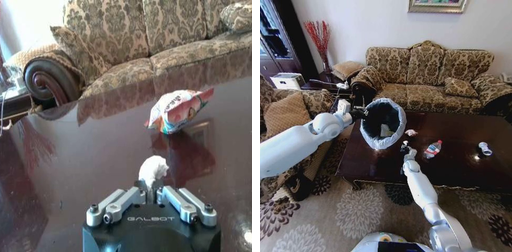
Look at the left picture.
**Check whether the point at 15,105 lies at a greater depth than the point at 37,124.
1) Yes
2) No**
1

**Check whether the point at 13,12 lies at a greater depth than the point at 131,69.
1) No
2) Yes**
2

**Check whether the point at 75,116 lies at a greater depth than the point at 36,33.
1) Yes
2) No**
2

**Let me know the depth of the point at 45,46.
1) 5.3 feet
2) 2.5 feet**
1

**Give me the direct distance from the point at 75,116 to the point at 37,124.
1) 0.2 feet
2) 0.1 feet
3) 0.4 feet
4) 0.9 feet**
3

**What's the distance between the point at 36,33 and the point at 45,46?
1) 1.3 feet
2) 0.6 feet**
1

